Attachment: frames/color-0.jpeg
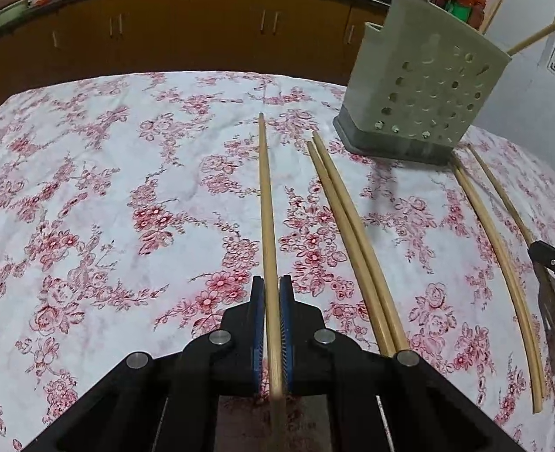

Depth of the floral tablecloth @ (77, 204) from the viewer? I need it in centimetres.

14.1 cm.

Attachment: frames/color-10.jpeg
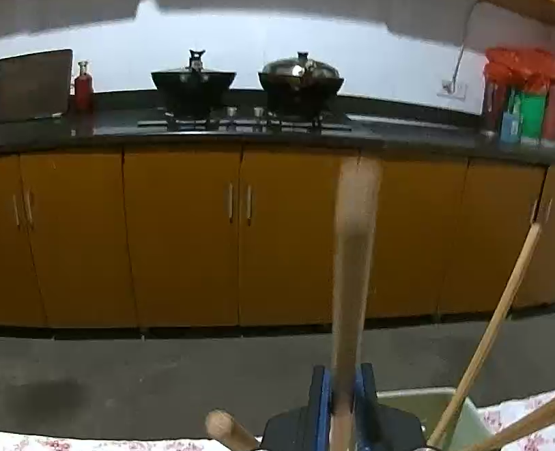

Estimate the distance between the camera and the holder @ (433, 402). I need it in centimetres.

24.3 cm.

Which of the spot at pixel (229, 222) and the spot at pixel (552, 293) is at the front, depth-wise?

The spot at pixel (229, 222).

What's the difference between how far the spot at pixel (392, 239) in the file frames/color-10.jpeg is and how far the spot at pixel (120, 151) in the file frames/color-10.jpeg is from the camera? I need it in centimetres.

22.0 cm.

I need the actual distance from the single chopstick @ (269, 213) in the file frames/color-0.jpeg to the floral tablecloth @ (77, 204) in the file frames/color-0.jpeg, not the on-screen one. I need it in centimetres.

12.7 cm.

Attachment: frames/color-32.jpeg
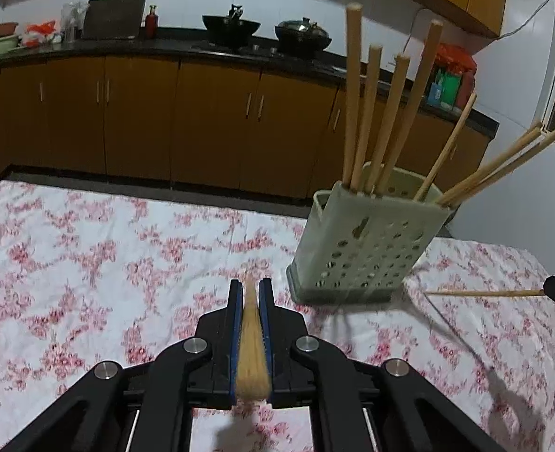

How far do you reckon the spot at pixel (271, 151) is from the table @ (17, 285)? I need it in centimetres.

133.8 cm.

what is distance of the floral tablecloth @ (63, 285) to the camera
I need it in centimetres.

23.2 cm.

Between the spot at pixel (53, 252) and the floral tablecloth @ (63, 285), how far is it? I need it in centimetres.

5.5 cm.

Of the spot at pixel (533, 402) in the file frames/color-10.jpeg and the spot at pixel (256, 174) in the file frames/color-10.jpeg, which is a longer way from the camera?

The spot at pixel (256, 174) in the file frames/color-10.jpeg.

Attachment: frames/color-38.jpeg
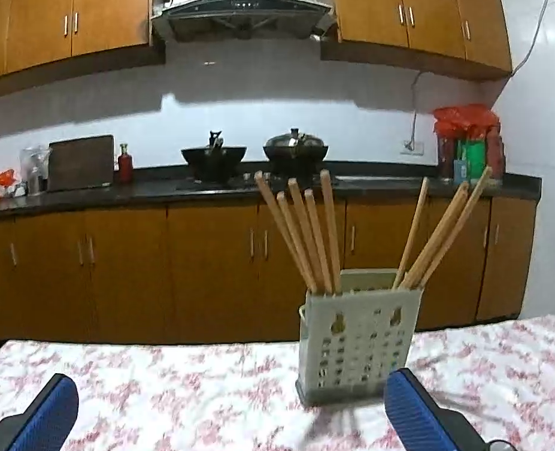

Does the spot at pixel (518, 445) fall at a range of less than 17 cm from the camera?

No.

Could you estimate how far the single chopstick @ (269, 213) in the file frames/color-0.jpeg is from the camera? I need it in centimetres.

15.3 cm.

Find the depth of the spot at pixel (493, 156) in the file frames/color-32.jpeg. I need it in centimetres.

150.0 cm.

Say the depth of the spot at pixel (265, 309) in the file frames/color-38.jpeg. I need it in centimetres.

162.5 cm.

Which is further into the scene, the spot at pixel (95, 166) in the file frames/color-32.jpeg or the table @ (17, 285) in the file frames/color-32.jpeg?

The spot at pixel (95, 166) in the file frames/color-32.jpeg.

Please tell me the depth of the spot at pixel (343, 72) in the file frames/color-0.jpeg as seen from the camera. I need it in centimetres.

124.1 cm.

